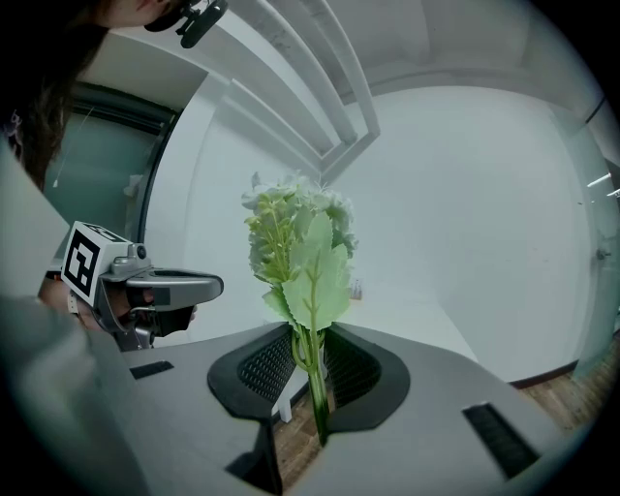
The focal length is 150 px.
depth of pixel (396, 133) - 88.6 cm
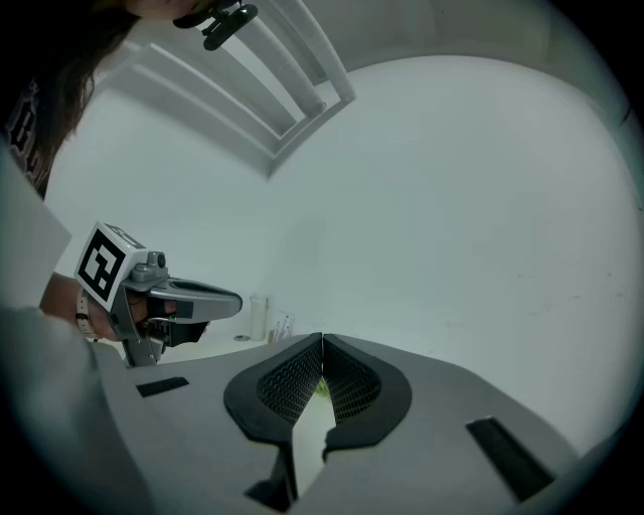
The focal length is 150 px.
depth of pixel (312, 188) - 62.3 cm
